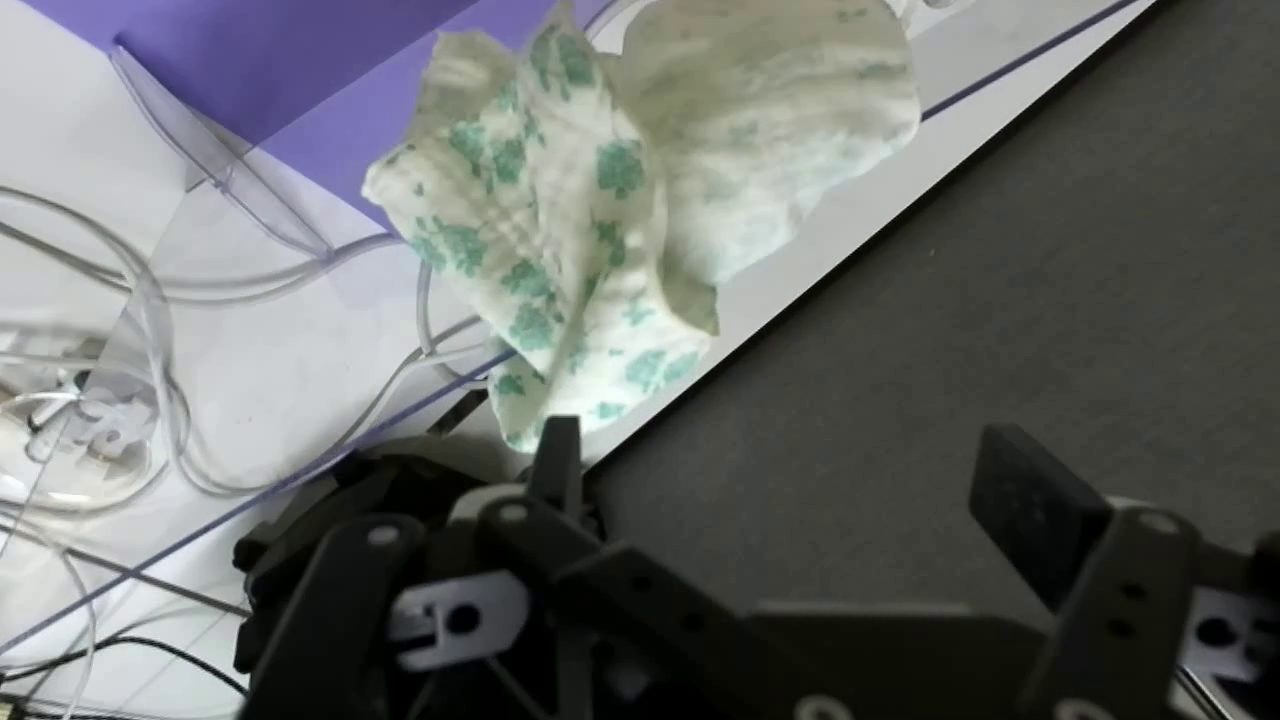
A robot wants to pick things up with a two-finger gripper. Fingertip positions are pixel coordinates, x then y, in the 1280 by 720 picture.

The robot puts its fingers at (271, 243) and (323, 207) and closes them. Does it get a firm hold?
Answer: No

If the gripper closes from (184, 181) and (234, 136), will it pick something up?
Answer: Yes

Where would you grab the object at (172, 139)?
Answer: [[183, 181], [237, 138]]

